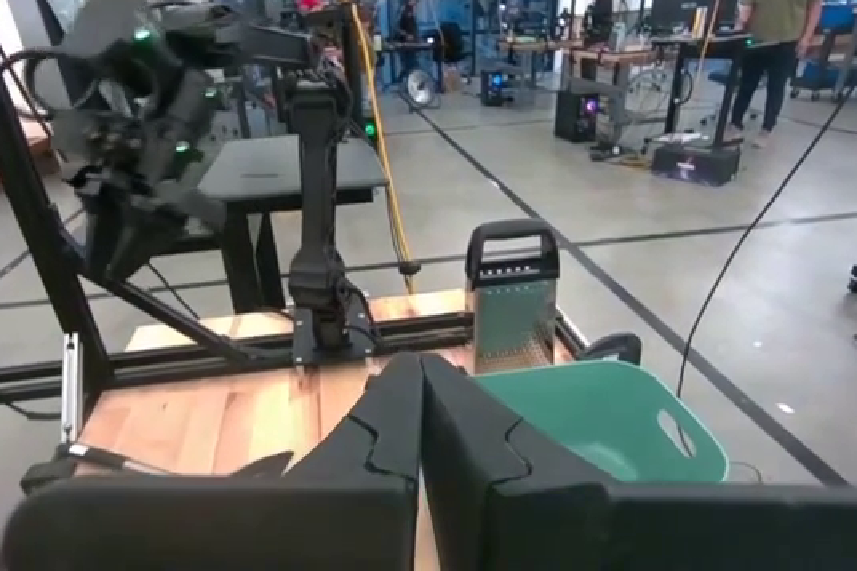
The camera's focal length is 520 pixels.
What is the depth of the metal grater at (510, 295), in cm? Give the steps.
Real size ≈ 11.5 cm
Opposite edges: (470, 298), (556, 292)
Size in pixels = √((556 - 470)² + (298 - 292)²) = 86 px
Depth = focal length × real size / size in pixels = 520 × 11.5 / 86 = 69.5 cm
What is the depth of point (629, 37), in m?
5.03
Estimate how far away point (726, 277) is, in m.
2.71
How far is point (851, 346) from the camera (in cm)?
212.4
